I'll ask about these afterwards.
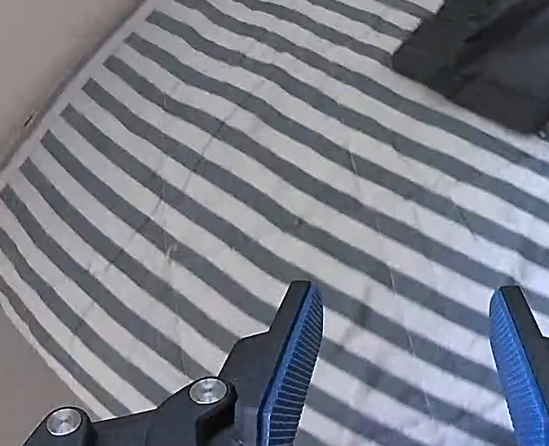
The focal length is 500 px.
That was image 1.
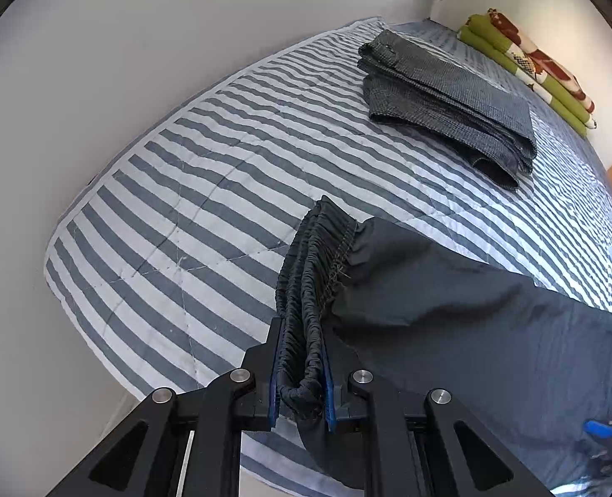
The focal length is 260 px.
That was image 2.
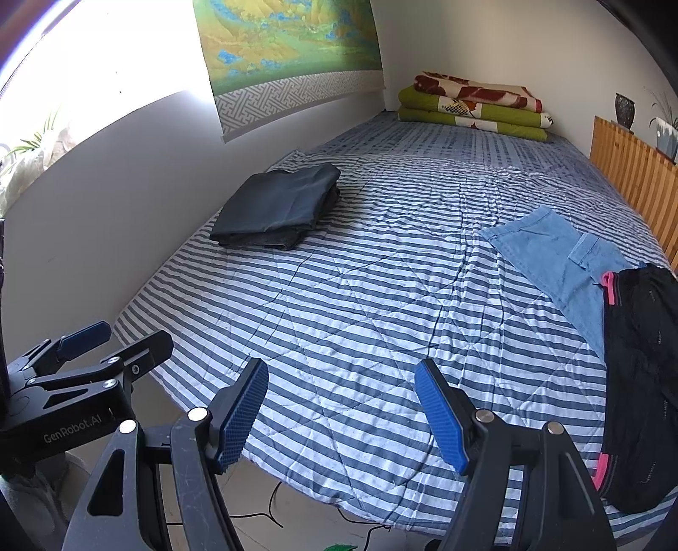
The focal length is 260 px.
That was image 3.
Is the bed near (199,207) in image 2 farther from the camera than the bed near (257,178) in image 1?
no
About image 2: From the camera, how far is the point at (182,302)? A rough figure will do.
~16 centimeters
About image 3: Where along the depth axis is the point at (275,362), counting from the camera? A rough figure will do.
~34 centimeters
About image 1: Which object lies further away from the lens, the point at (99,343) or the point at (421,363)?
the point at (99,343)
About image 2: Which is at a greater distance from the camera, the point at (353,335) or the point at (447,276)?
the point at (447,276)
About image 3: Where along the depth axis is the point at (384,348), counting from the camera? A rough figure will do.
~33 centimeters
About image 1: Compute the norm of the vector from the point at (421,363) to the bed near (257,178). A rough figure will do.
~12 centimeters
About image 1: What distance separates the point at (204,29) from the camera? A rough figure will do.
~30 centimeters
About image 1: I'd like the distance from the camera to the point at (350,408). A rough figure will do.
~21 centimeters
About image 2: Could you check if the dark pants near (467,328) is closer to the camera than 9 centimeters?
no
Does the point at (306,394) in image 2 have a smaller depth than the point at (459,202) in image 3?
yes
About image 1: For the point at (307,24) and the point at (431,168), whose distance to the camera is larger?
the point at (307,24)
